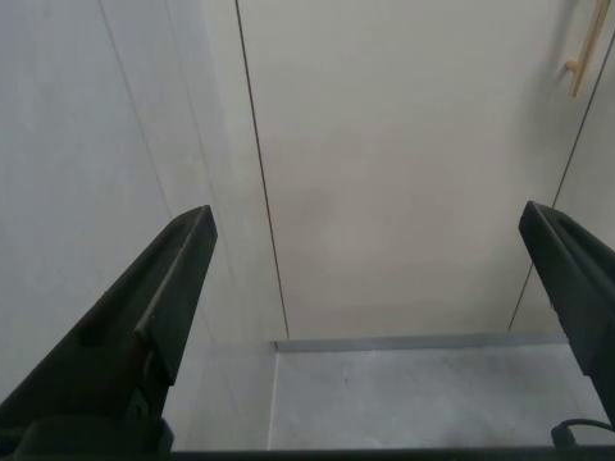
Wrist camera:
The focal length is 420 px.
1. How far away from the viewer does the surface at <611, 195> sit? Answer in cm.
Somewhere near 52.0 cm.
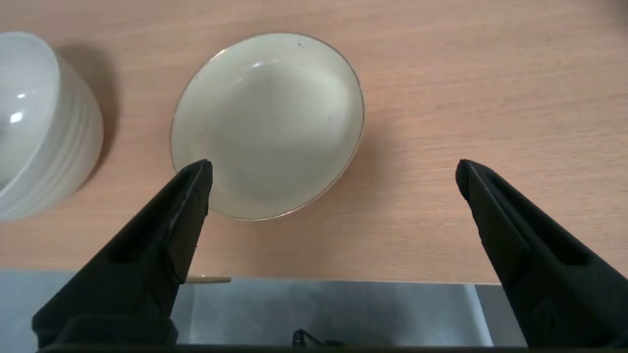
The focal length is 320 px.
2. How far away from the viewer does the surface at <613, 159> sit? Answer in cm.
Somewhere near 19.4 cm.
